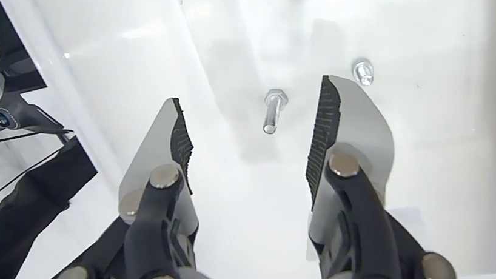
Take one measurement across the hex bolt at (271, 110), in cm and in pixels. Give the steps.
Actual size ≈ 3.0 cm
Endpoints: (263, 131), (280, 89)
Size in pixels = √((280 − 263)² + (131 − 89)²) = 45 px
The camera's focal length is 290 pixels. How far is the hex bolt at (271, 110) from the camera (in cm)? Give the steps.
Depth = focal length × actual size ÷ size in pixels = 290 × 3.0 ÷ 45 = 19.3 cm
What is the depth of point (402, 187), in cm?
20.8
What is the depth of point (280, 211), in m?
0.24
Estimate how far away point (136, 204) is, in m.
0.08
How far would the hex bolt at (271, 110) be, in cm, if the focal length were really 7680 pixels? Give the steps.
Depth = focal length × actual size ÷ size in pixels = 7680 × 3.0 ÷ 45 = 512.0 cm
